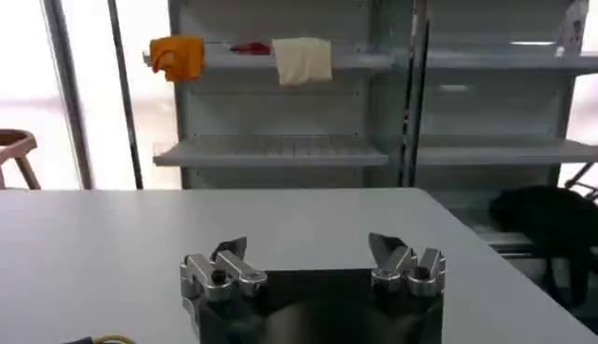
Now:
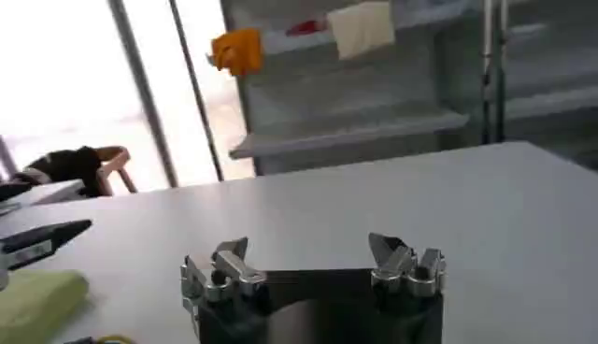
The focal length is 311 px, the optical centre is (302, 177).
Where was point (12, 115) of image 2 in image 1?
out of view
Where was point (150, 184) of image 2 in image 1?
[58, 180]
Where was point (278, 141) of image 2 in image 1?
[208, 154]
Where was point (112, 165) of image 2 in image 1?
[11, 152]
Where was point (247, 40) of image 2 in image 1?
[189, 47]
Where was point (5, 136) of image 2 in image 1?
out of view
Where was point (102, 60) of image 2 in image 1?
[16, 32]
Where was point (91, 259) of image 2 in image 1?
out of view
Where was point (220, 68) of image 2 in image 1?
[155, 70]
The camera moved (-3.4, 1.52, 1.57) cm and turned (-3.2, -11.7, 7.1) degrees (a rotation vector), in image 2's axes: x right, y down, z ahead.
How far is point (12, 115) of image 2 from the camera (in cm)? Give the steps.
Same point in image 1: out of view, so can't triangulate
Depth ≈ 205.9 cm
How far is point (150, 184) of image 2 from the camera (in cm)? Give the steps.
Same point in image 1: (58, 180)
Lens distortion: small
Corrected for the turn = (58, 180) rotated by (3.2, 11.7, -7.1) degrees = (149, 186)
Shift in y = 186 - 184 = 2 px, too small to triangulate
Depth ≈ 209.8 cm
